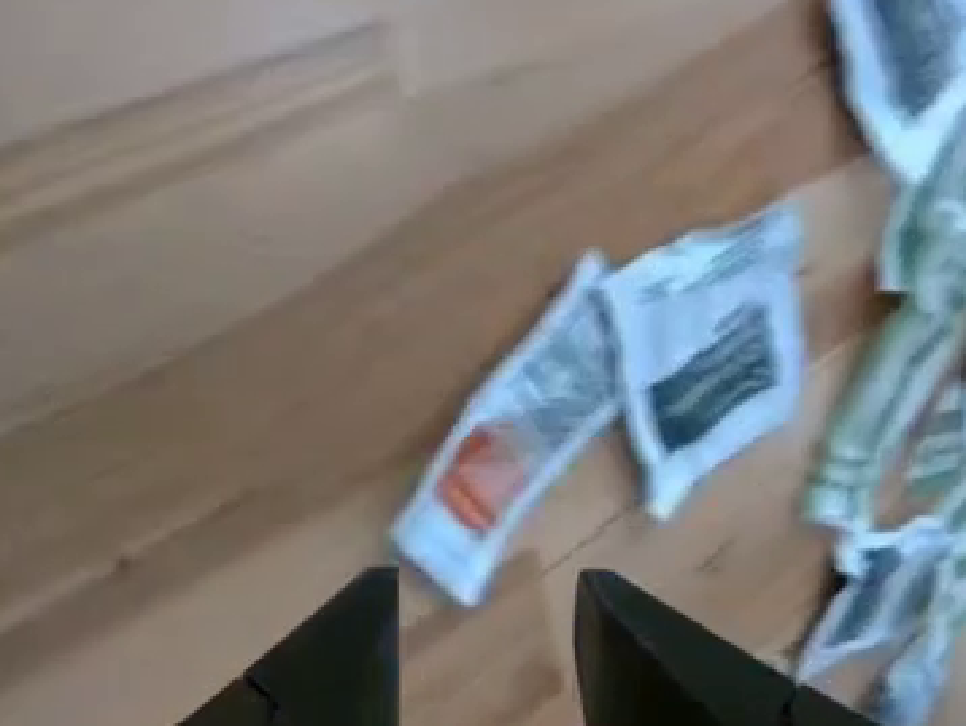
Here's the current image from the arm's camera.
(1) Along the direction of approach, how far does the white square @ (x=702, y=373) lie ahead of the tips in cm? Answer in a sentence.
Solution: Along the gripper's pointing direction, the white square @ (x=702, y=373) lies ahead of the fingertips by 8.1 cm.
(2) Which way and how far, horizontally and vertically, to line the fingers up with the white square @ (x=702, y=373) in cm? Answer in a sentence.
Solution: Aligning the claw with the white square @ (x=702, y=373) in the end effector's frame takes 5.2 cm to the right and 1.0 cm up.
